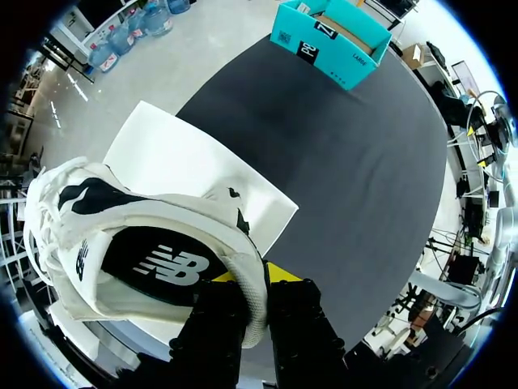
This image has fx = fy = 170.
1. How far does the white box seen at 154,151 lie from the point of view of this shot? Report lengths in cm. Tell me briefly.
20.4 centimeters.
